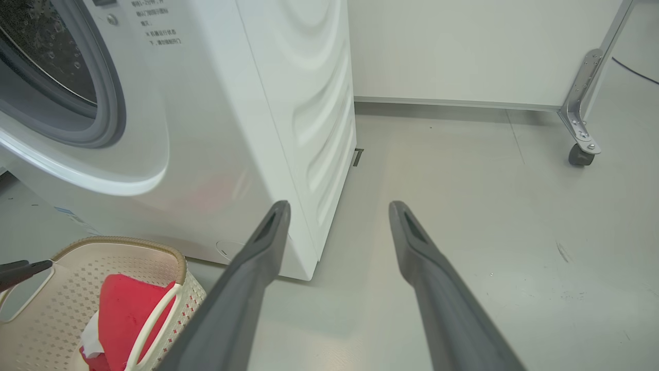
Q1. Distance to the pale wall seen at (463, 47) exceeds distance to the grey gasket seen at (102, 102) by how much?
1: 124.4 cm
2: 67.8 cm
3: 37.0 cm
A1. 3

Q2. How far apart, point to point, are the pale wall seen at (463, 47) and the grey gasket seen at (102, 102)?
1: 53.0 cm
2: 76.1 cm
A2. 2

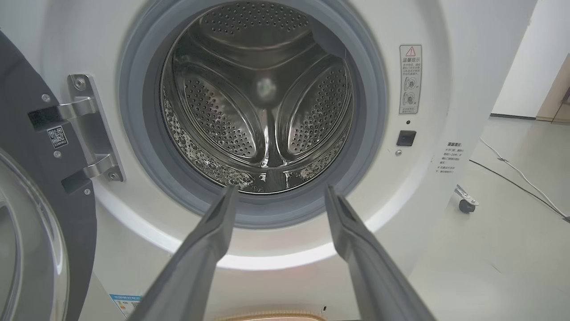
Q3. Distance to the drum seen at (267, 102) exceeds distance to the surface at (313, 189) by how much?
1: 25.0 cm
2: 48.6 cm
A3. 1

Q4. How far apart, point to point, are the drum seen at (267, 102) and the surface at (331, 33)?
1: 67.9 cm
2: 35.2 cm
A4. 2

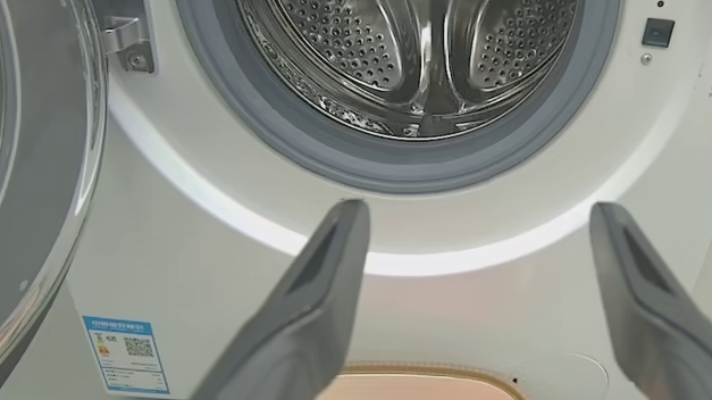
Q5. How far apart, point to point, are the surface at (656, 172) and the surface at (225, 50)?
1: 48.9 cm
2: 68.7 cm
3: 34.8 cm
A5. 3

